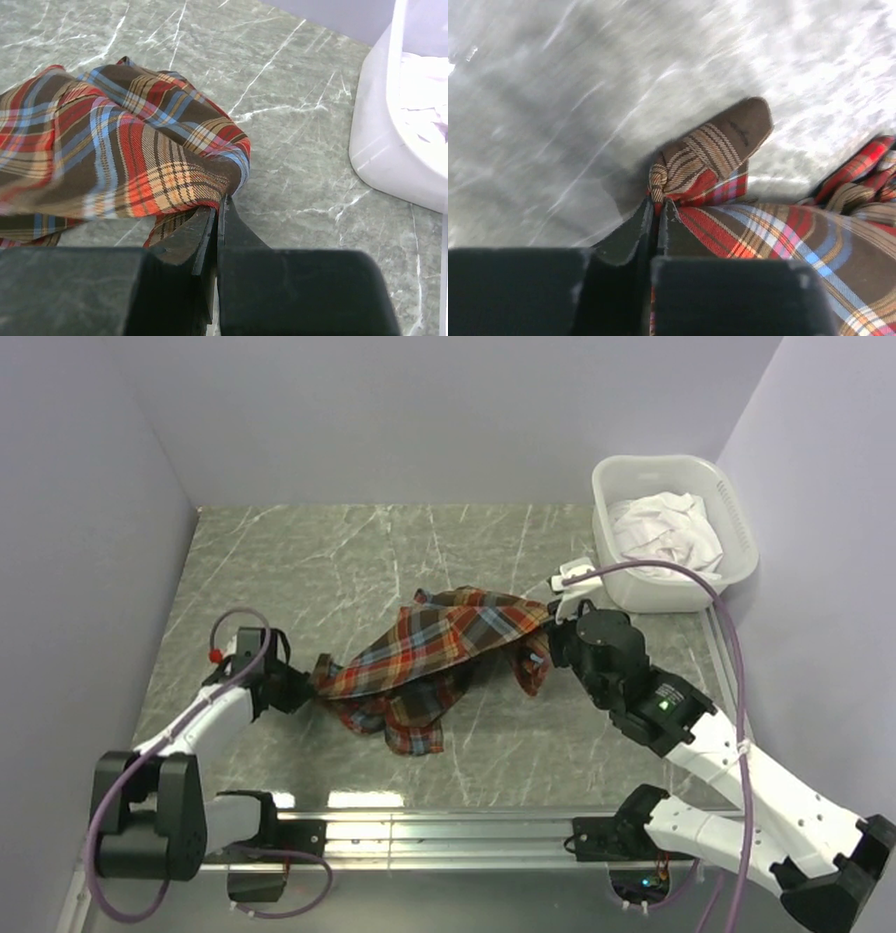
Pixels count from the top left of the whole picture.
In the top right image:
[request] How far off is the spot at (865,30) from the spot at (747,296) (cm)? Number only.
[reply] 22.4
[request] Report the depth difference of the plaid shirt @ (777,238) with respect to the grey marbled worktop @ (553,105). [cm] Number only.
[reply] 4.9
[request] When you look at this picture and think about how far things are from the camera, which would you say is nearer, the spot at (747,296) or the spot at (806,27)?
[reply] spot at (747,296)
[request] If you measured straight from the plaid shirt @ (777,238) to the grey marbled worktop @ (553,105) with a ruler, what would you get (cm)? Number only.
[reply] 14.2
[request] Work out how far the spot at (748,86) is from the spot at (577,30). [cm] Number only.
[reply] 9.8
